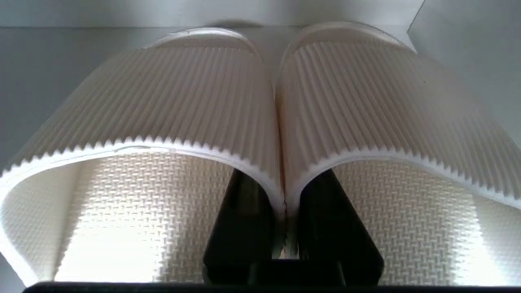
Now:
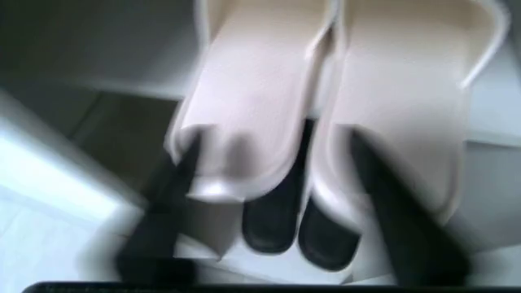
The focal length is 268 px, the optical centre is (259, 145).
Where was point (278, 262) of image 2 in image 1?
out of view
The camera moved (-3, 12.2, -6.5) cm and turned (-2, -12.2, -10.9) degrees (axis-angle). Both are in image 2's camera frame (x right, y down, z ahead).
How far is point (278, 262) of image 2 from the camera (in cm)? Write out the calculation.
Match in image 1: out of view, so can't triangulate
Estimated depth: about 56.4 cm
